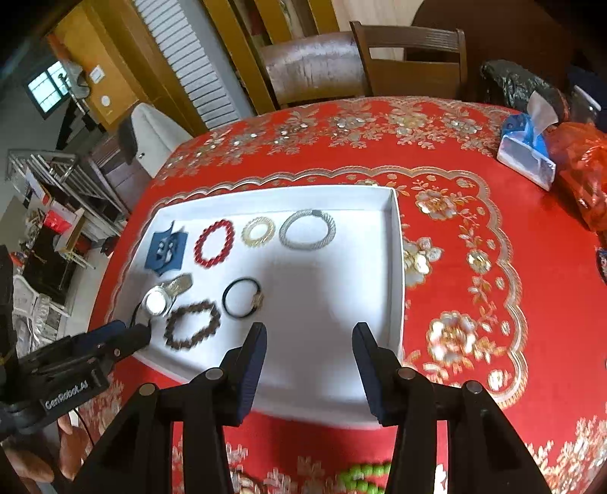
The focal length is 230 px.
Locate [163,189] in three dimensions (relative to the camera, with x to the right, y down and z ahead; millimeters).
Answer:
(-303, -170, 409)

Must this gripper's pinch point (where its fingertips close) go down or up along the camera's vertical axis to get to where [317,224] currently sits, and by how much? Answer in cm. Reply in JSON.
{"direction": "up", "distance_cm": 8.5}

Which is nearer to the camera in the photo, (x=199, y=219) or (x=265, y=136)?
(x=199, y=219)

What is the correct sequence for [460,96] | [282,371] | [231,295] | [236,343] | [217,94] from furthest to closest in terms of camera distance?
[217,94] → [460,96] → [231,295] → [236,343] → [282,371]

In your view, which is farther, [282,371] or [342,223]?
[342,223]

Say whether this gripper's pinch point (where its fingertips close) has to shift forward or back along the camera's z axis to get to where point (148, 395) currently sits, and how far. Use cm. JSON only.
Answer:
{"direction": "back", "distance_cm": 7.0}

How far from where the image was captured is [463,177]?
236mm

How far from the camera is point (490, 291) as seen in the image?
0.561 ft

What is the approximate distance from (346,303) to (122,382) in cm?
32.0

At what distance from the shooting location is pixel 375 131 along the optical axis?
316 millimetres

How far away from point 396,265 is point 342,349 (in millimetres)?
85

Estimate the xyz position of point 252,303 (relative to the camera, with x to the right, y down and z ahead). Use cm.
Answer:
(-5.3, 3.3, 22.7)

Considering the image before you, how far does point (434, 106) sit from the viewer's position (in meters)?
0.33

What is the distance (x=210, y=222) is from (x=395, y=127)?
326mm

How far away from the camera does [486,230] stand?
0.649 feet

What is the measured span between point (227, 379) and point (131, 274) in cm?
29.6

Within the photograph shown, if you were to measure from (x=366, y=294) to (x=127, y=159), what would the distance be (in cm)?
96.7

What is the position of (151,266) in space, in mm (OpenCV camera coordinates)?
(-205, -4, 262)

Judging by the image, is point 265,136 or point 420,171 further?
point 265,136

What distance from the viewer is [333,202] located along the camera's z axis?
246 mm

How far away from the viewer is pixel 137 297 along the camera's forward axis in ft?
0.90

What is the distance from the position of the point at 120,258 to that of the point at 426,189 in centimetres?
52.1

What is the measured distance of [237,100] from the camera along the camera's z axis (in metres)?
0.85

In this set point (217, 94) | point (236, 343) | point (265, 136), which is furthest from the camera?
point (217, 94)

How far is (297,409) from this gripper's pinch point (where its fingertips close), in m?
0.08

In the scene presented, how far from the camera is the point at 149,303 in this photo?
23.5 centimetres

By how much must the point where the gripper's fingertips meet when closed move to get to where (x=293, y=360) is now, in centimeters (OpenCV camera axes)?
(-1.3, 4.2, 6.3)
